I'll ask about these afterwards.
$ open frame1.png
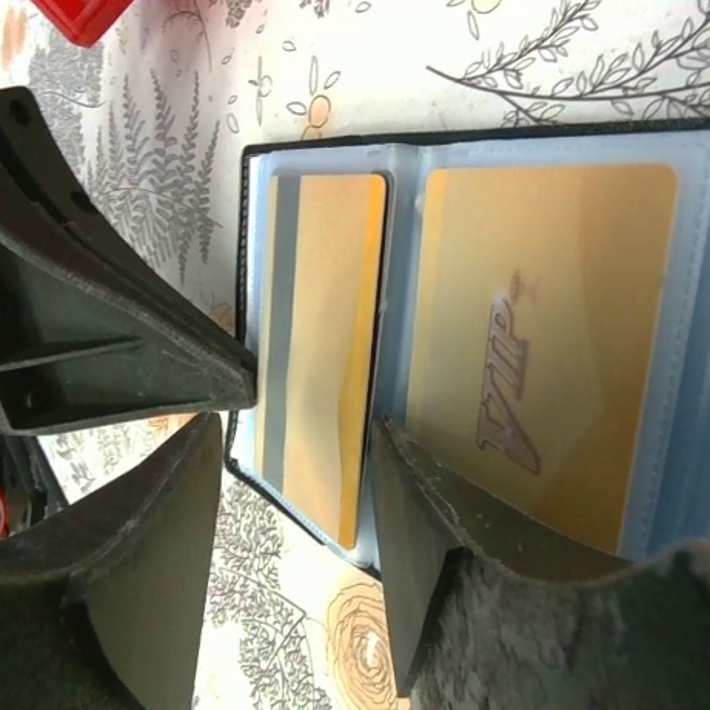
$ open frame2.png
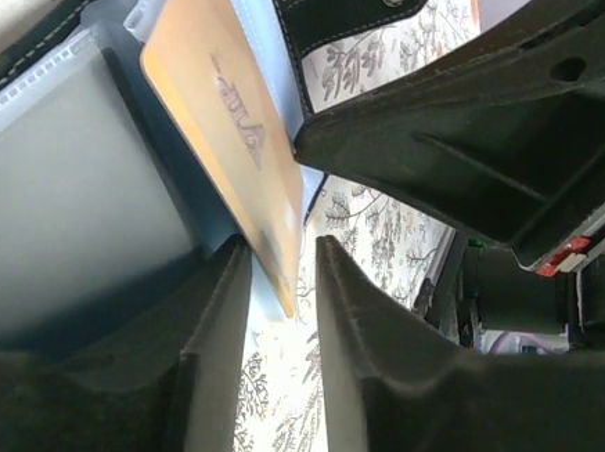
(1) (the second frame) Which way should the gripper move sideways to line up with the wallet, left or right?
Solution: left
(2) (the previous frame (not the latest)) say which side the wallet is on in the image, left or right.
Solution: right
